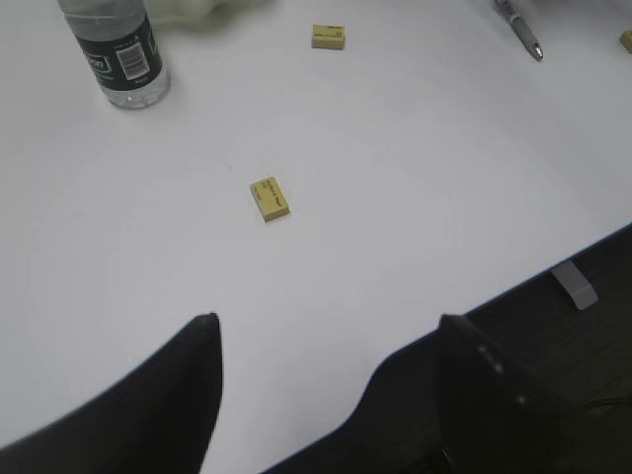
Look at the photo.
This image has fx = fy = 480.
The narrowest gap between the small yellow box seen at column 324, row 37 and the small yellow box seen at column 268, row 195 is 0.169 m.
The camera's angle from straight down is 28°.
